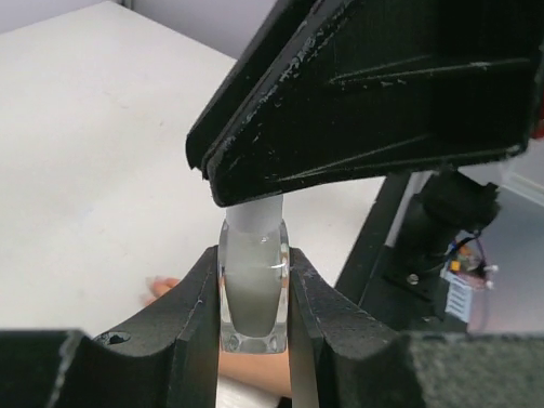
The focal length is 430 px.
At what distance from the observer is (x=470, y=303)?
1.834 ft

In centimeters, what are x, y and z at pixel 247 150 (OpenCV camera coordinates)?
(-0.6, -1.3, 10.1)

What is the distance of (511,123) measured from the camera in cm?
10.6

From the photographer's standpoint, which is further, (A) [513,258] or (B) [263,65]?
(A) [513,258]

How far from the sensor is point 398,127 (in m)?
0.111

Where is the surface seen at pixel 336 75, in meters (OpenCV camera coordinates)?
(0.015, -0.030, 0.099)

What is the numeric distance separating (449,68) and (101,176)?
0.525 meters

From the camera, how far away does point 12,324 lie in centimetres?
39.3

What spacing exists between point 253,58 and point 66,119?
1.942 ft

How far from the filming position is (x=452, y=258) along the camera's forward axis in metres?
0.598

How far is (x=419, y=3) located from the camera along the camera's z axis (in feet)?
0.320

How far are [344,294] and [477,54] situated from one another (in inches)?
17.48

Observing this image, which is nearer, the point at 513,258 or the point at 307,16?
the point at 307,16

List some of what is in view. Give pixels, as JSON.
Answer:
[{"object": "clear nail polish bottle", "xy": [254, 294]}]

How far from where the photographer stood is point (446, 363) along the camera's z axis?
0.109ft

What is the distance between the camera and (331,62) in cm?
9.8

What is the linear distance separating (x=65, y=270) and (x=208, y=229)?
0.171m

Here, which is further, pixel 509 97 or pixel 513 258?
pixel 513 258
